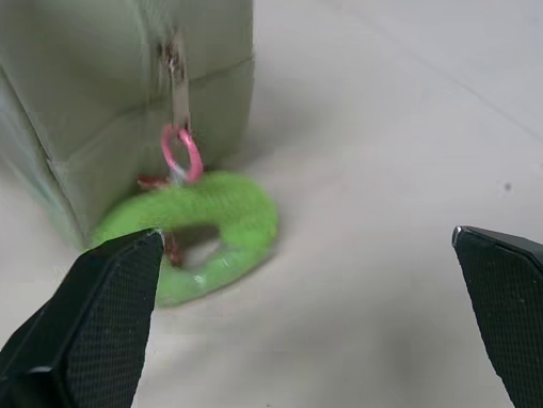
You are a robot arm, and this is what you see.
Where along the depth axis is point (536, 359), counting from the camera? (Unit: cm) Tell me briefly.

Along the camera's viewing axis, point (536, 359) is 7.1 cm out.

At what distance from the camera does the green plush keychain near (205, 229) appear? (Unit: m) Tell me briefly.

From the viewpoint of this photo, the green plush keychain near (205, 229) is 0.201 m away.

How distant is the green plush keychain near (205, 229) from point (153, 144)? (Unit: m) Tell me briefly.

From point (153, 144) to the green plush keychain near (205, 229) it is 0.051 m.

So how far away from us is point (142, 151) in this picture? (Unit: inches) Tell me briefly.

The depth of point (142, 151) is 6.5 in.

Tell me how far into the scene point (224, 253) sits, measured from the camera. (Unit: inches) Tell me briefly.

Point (224, 253) appears at a camera distance of 7.5 in.

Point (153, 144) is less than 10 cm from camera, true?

Nope

